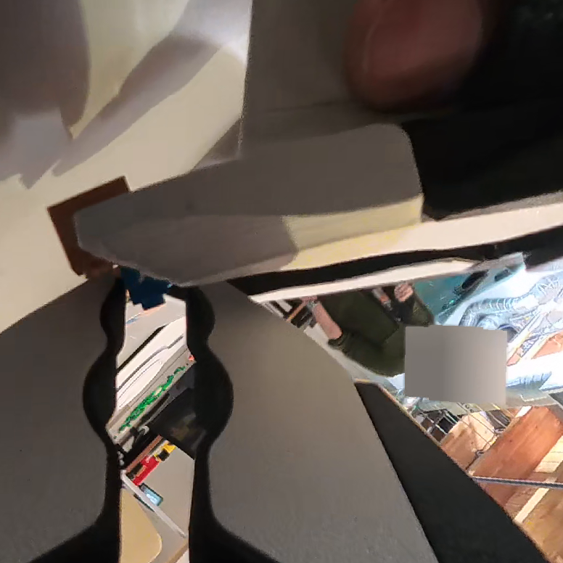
<question>Give the depth of point 159,107 relative to the camera. Answer in cm.</question>
<answer>18.4 centimeters</answer>
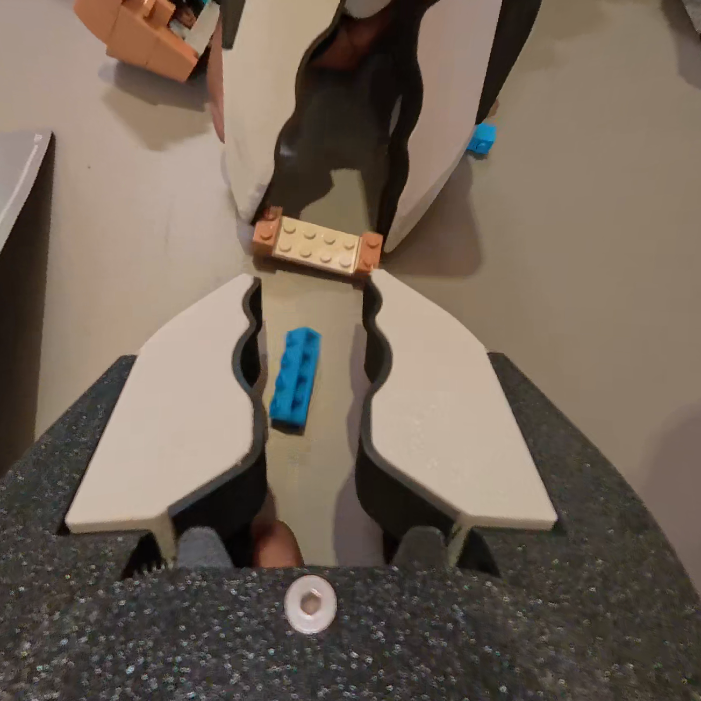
<question>Give the depth of point 229,101 relative to the camera. Answer in cm.</question>
<answer>12.7 centimeters</answer>
